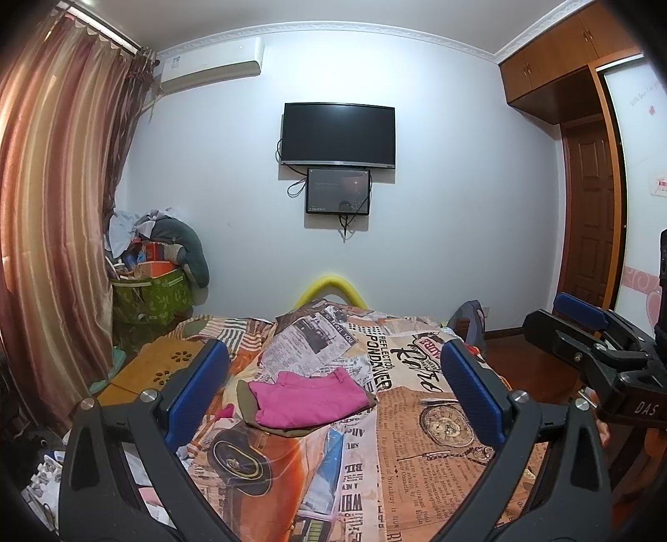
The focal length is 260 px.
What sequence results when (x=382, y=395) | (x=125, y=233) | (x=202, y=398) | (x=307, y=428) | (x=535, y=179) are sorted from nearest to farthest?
(x=202, y=398), (x=307, y=428), (x=382, y=395), (x=125, y=233), (x=535, y=179)

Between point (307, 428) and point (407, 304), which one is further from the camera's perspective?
point (407, 304)

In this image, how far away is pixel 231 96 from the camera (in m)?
1.439

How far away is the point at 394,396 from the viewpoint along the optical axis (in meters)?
0.527

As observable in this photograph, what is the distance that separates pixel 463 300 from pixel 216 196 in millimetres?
1971

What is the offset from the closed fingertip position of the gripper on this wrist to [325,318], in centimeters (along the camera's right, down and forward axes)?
(-3.3, 14.6, 78.9)

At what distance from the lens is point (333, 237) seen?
1674mm

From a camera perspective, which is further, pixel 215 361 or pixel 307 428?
pixel 307 428

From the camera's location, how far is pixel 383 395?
53.9cm

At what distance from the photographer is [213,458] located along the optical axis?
0.332 metres

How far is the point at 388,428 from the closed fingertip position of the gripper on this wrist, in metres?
0.420

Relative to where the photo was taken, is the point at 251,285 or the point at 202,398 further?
the point at 251,285

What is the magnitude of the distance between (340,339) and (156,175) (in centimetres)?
181.4

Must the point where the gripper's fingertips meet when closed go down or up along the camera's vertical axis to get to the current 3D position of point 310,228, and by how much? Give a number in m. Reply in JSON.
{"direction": "up", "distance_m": 0.298}

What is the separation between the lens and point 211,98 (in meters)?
1.433

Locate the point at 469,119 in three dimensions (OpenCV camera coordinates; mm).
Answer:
(1035, -1139, 1519)

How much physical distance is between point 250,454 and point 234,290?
1.456 metres

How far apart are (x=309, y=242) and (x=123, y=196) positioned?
1615 millimetres

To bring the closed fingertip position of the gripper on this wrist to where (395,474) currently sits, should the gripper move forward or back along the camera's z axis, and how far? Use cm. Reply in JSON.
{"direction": "forward", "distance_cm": 15.9}

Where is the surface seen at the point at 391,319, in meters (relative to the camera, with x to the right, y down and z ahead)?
(0.220, 0.196, 0.957)

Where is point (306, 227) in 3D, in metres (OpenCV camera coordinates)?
(-0.184, -0.269, 1.654)

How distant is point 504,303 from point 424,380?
1725 mm

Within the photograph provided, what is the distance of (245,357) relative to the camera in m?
0.931

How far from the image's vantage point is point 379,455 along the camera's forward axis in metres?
0.345

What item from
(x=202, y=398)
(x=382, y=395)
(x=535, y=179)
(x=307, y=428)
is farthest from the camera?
(x=535, y=179)

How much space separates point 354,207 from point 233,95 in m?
1.232

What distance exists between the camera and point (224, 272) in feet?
5.525
